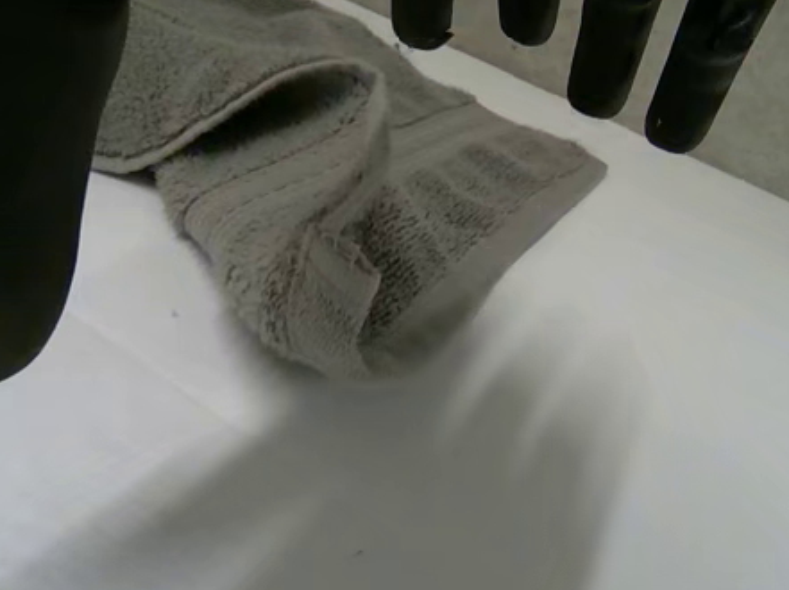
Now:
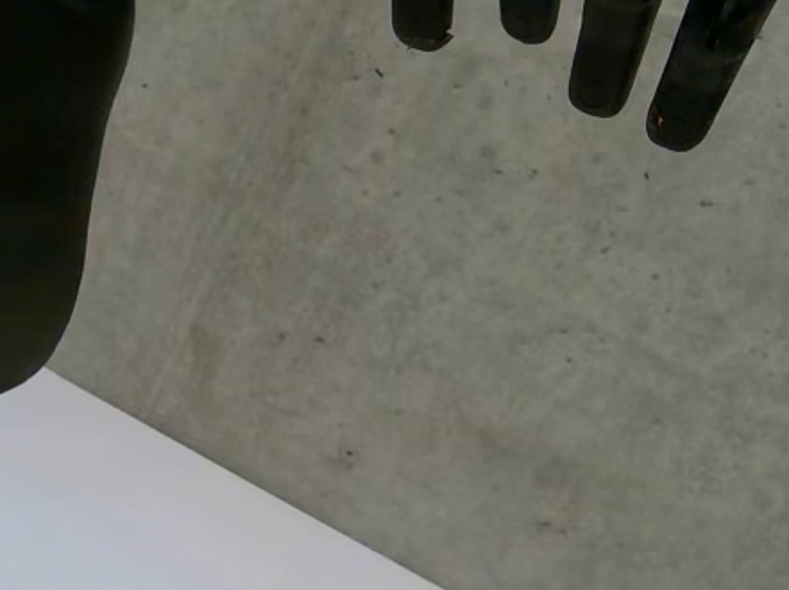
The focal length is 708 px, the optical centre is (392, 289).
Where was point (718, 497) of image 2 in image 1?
out of view
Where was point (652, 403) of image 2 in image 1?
out of view
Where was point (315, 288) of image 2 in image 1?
out of view
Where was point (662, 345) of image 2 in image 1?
out of view
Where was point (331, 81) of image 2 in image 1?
out of view
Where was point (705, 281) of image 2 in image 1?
out of view
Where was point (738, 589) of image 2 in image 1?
out of view
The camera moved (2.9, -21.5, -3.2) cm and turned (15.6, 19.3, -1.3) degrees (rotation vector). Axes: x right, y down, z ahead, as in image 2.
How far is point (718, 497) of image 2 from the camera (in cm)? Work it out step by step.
Same point in image 1: out of view, so can't triangulate
Estimated depth ≈ 65.2 cm
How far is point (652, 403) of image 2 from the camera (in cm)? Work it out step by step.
Same point in image 1: out of view, so can't triangulate
Estimated depth ≈ 65.4 cm
